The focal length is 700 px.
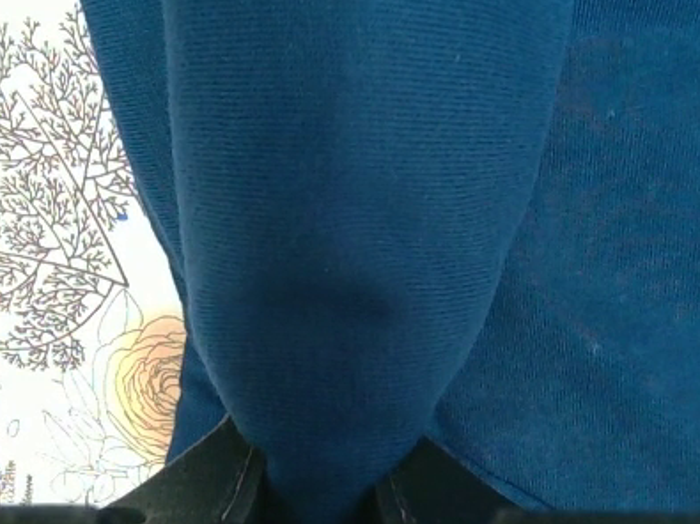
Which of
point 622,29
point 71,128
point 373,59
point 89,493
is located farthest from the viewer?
point 89,493

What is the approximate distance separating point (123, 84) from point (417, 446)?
7.6 centimetres

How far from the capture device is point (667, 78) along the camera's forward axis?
13.0 cm

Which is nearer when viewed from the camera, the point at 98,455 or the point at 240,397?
the point at 240,397

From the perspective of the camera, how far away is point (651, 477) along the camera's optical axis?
143 millimetres

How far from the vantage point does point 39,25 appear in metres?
0.151

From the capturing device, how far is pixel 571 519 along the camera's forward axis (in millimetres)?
37

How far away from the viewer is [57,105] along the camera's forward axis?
154 mm

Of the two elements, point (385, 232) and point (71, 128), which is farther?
point (71, 128)

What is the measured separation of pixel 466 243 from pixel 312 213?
2.4cm

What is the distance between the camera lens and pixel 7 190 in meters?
0.160

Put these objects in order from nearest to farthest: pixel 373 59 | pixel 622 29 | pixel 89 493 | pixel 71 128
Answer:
pixel 373 59 → pixel 622 29 → pixel 71 128 → pixel 89 493

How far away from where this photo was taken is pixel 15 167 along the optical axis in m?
0.158

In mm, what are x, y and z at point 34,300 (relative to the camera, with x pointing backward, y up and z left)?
(-165, -9, 76)

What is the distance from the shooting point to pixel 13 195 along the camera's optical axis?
0.160 metres

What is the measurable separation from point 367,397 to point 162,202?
0.055 meters

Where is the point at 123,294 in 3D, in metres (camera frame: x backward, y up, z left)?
(-0.162, -0.008, 0.053)

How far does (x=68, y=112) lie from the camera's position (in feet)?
0.506

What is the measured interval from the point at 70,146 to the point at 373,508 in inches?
4.31

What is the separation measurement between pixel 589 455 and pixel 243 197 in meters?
0.096

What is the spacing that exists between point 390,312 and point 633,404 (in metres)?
0.073

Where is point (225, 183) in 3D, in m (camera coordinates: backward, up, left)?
(-0.090, 0.010, 0.016)
